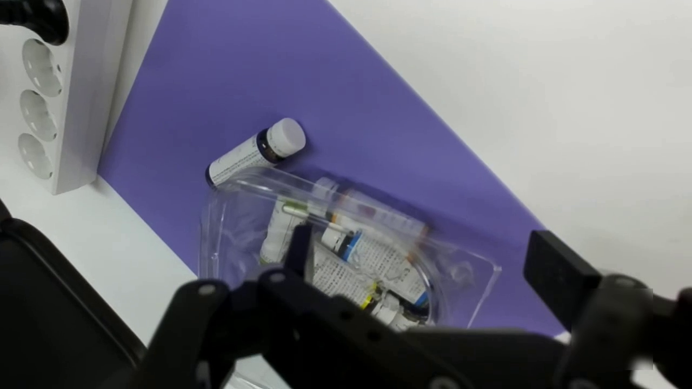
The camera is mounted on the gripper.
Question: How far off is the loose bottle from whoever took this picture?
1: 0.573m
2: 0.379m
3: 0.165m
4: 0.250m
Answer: 4

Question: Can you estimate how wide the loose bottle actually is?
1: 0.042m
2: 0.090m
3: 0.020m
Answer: 3

